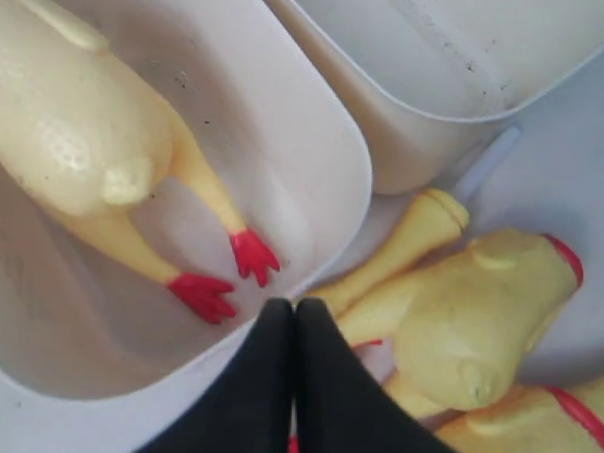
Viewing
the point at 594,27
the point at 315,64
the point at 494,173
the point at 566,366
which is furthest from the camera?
the point at 494,173

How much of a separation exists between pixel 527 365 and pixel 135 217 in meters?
0.280

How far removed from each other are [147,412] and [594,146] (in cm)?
37.1

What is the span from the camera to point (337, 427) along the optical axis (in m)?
0.072

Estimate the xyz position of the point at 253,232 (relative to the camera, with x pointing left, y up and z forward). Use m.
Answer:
(0.031, -0.004, 0.340)

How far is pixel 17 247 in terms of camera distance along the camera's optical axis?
11.11 inches

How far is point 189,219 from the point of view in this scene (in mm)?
370

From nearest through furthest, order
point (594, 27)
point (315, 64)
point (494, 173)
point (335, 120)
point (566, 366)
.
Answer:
point (335, 120) < point (315, 64) < point (594, 27) < point (566, 366) < point (494, 173)

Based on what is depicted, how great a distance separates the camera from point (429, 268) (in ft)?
1.071

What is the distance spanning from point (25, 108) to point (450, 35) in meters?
0.318

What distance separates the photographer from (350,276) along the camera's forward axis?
34.9 cm

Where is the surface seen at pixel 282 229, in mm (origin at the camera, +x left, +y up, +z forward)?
(14, -2, 372)

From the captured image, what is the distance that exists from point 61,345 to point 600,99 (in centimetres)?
41.8

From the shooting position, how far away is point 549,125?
16.41 inches

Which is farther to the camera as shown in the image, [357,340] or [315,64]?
[357,340]

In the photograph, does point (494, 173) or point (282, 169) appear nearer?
point (282, 169)

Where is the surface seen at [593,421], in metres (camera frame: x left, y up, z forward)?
(-0.156, -0.104, 0.300)

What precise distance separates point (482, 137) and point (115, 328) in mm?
247

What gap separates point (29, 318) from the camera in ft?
0.787

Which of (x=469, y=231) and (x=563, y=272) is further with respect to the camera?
(x=469, y=231)

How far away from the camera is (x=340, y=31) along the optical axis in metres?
0.422

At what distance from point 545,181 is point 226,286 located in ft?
0.809

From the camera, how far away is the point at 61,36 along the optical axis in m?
0.247
